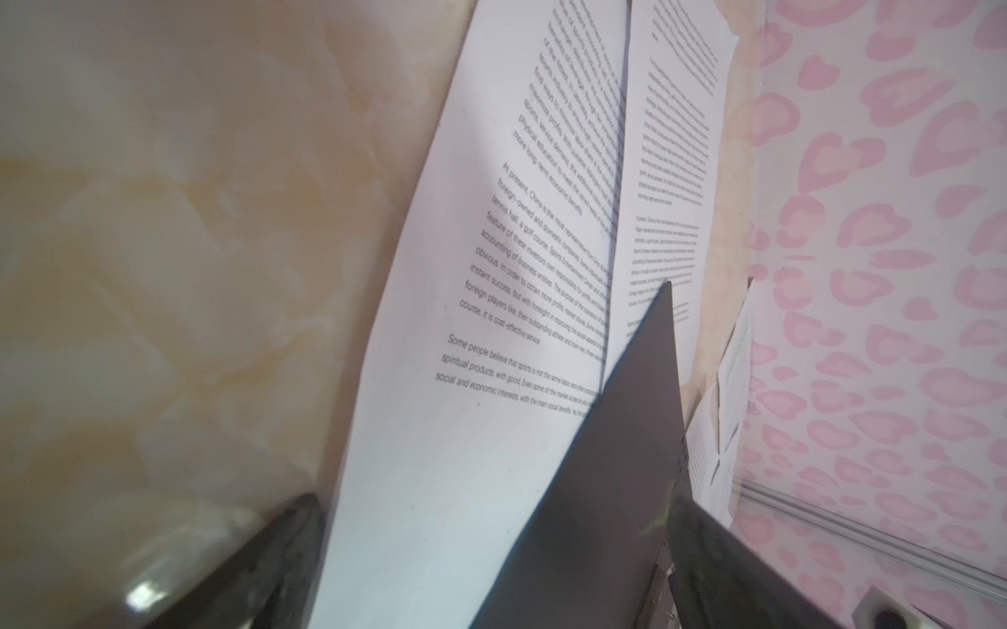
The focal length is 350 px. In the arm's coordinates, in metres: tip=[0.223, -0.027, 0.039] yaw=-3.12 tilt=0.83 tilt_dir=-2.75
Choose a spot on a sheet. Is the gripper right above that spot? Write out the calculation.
Sheet: pixel (683, 42)
Going straight down, the gripper lands at: (412, 461)
Gap right in the picture: about 0.228 m
Gap up in the picture: about 0.192 m
Picture right, in the arm's axes = (cos(yaw), sin(yaw)) = (cos(-3.12), sin(-3.12)) = (-1.000, -0.022)
Picture up, in the arm's axes = (-sin(yaw), cos(yaw)) = (0.022, -1.000)
Move = gap right * picture right + gap up * picture up = 0.228 * (-1.000, -0.022) + 0.192 * (0.022, -1.000) = (-0.224, -0.197) m
New position = tip + move = (0.223, -0.027) + (-0.224, -0.197) = (-0.001, -0.224) m
Distance to move = sqrt((-0.224)^2 + (-0.197)^2) = 0.298 m
Lined up (within 0.02 m)? 0.298 >= 0.02, so no
